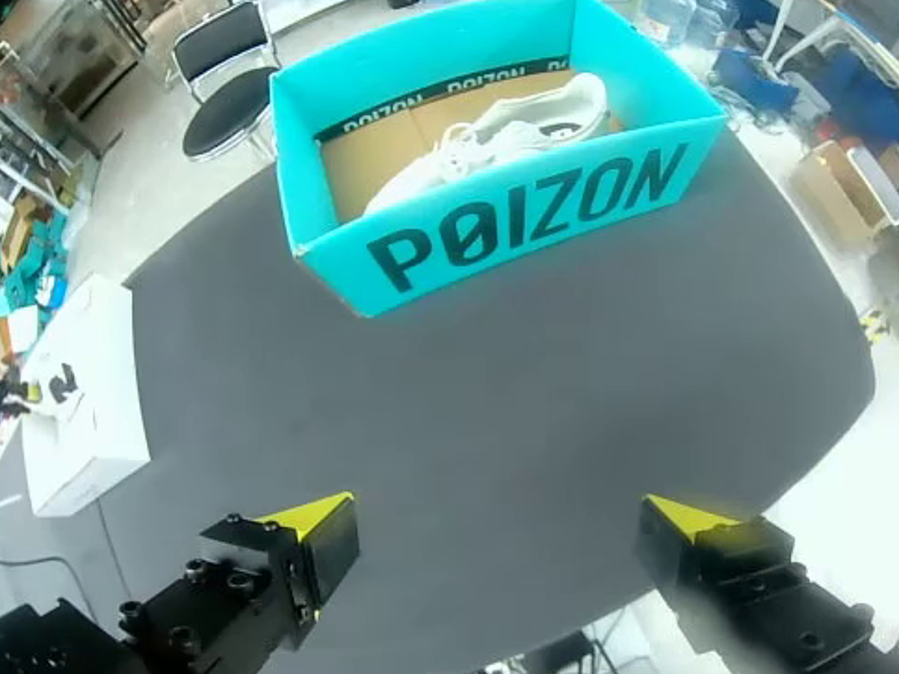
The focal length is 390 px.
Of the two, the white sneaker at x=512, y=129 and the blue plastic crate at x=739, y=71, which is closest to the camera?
the white sneaker
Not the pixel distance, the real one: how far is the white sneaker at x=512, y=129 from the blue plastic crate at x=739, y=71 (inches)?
around 73.3 inches
